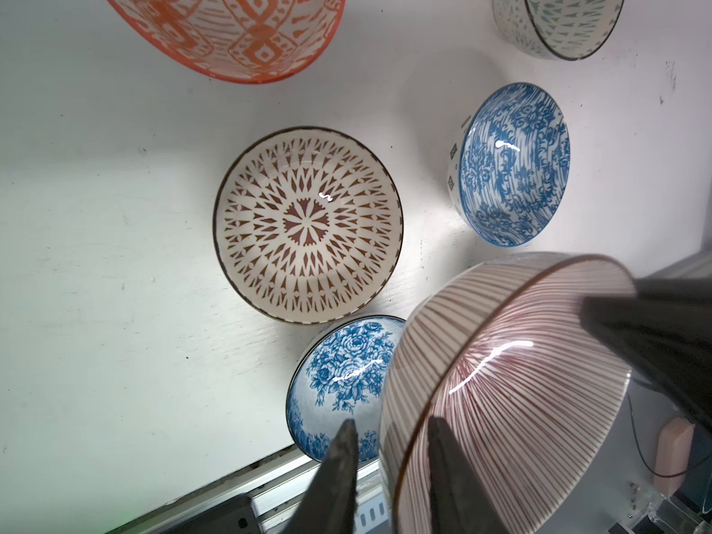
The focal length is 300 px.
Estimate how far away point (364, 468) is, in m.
0.314
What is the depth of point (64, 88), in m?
0.166
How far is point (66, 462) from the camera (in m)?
0.204
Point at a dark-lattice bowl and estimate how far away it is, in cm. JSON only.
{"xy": [308, 225], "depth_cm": 22.3}
